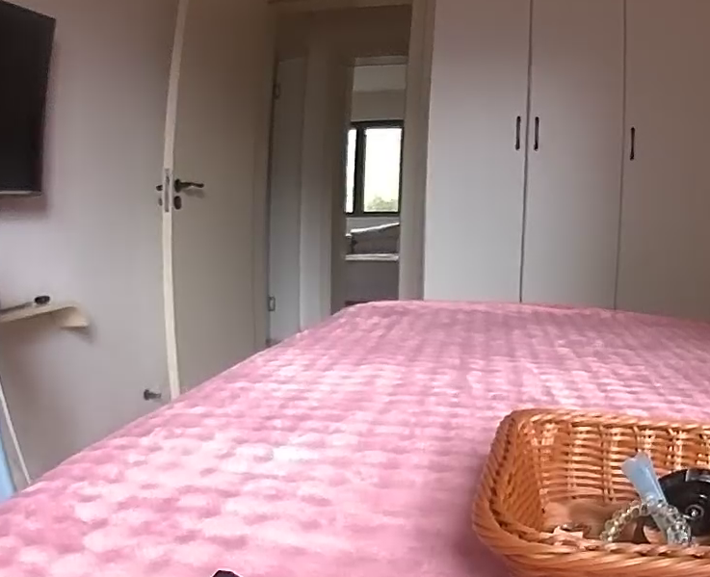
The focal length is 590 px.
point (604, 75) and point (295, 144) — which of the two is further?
point (295, 144)

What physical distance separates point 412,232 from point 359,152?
2.312 metres

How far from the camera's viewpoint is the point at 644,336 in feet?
3.367

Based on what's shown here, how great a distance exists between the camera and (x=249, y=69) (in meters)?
2.804

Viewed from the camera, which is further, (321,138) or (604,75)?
(321,138)

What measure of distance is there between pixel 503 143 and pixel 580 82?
371 millimetres

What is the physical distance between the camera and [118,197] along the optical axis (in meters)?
2.020

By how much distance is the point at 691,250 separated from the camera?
1.931m

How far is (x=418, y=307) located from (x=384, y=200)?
3612 millimetres

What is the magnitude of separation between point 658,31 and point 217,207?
76.33 inches

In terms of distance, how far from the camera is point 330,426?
0.530 m

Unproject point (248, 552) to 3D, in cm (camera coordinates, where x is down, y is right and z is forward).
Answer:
(14.5, -6.7, 31.3)

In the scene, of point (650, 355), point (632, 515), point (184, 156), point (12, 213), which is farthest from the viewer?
point (184, 156)

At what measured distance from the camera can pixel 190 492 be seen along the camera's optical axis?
39.4 centimetres

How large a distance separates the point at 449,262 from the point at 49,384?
144.5cm

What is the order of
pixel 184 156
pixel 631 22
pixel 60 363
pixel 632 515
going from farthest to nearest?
1. pixel 184 156
2. pixel 631 22
3. pixel 60 363
4. pixel 632 515

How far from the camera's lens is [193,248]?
2.425 metres

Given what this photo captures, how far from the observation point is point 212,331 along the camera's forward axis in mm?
2611

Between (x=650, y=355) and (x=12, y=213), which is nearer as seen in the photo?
(x=650, y=355)

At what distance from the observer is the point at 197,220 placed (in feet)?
8.038

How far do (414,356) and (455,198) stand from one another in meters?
1.396

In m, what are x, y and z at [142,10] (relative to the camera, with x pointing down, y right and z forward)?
(-1.068, -0.846, 1.978)

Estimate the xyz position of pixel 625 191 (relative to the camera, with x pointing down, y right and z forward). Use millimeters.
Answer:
(-384, 950, 1978)
